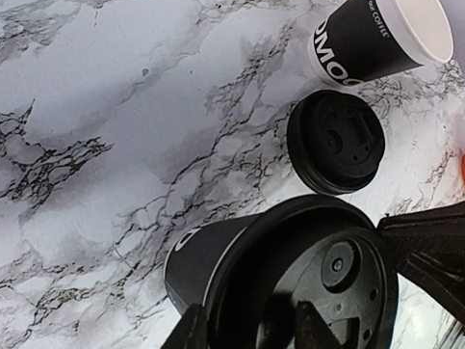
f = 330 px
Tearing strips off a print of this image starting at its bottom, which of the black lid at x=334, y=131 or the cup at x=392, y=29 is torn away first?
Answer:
The black lid
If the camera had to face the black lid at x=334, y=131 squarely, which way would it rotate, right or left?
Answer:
Right
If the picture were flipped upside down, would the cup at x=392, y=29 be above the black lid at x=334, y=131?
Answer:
No
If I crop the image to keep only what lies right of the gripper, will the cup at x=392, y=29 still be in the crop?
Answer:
Yes
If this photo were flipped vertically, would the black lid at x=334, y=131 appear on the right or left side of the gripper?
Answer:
Right
